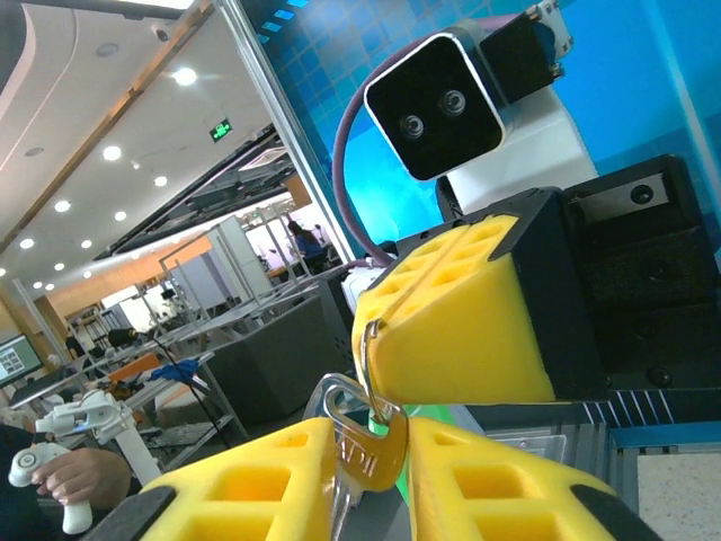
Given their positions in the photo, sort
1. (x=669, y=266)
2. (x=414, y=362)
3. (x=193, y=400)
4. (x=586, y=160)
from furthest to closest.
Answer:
(x=193, y=400), (x=586, y=160), (x=669, y=266), (x=414, y=362)

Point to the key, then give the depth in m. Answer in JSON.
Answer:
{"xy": [363, 458], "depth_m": 0.100}

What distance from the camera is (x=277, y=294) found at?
4522 mm

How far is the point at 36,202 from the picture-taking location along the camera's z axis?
13.610ft

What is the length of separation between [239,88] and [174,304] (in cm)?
240.6

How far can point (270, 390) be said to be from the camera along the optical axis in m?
2.94

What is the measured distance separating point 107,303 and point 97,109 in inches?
85.70

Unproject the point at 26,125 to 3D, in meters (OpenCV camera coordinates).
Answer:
(-2.236, -0.995, 2.906)

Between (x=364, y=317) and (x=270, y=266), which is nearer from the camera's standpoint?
(x=364, y=317)

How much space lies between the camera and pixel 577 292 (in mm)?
120

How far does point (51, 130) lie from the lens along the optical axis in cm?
311.6

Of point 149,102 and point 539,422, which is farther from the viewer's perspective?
point 149,102

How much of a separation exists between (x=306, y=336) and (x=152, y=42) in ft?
7.26

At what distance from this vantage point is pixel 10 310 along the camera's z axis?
415.3 centimetres

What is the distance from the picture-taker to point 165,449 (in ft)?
9.89

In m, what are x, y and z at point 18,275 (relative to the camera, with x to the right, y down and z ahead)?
(-3.399, 0.005, 4.316)

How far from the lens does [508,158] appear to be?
0.17 m

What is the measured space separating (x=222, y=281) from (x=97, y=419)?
4129 mm
